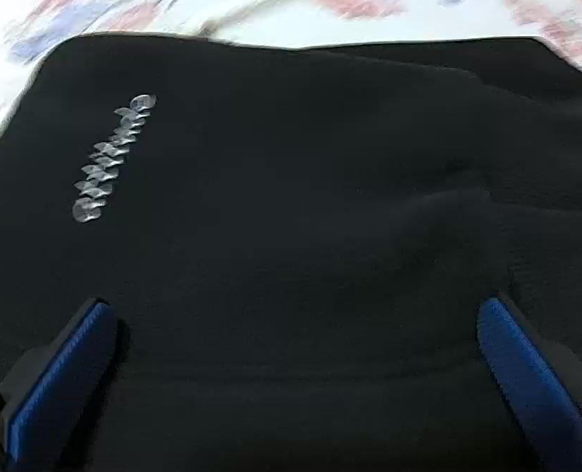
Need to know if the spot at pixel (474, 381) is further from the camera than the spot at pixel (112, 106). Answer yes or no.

no

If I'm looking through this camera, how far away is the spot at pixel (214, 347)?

11.5 cm

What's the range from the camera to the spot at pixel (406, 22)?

29.2 cm

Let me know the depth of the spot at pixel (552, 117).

16.2 cm

